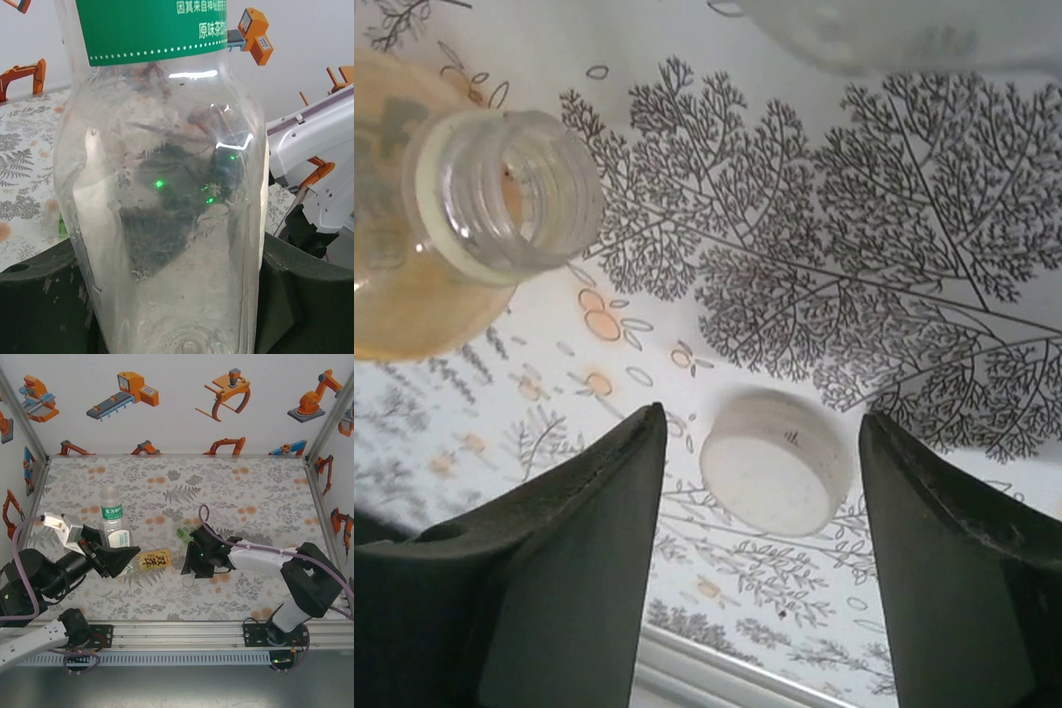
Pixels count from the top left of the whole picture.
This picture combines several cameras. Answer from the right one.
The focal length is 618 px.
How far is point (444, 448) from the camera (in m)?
0.254
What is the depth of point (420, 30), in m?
0.137
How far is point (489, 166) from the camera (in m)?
0.101
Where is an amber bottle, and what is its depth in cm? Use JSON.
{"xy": [359, 267], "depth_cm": 11.4}
